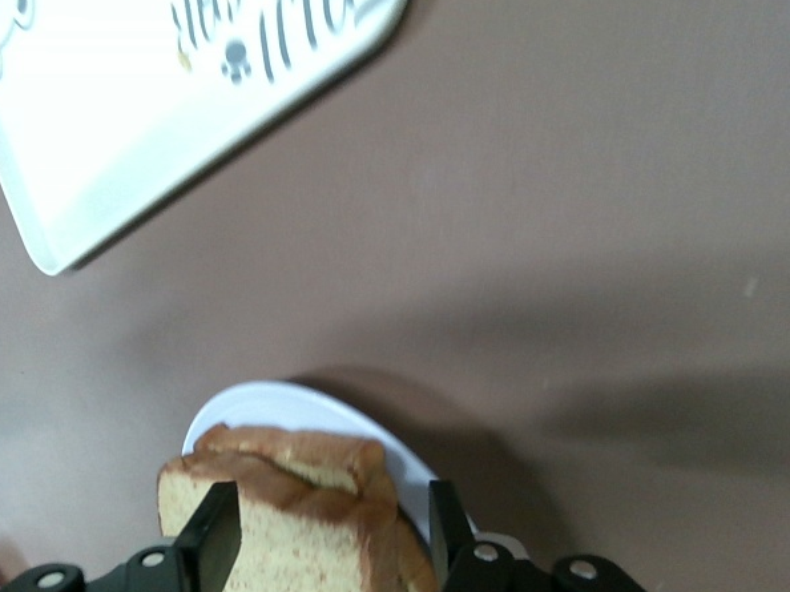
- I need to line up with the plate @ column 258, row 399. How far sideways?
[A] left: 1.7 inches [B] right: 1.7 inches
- [A] left: 1.7 inches
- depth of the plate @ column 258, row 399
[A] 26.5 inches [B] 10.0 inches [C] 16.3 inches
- [B] 10.0 inches
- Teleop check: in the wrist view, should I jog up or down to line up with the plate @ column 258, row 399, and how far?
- up: 0.3 inches
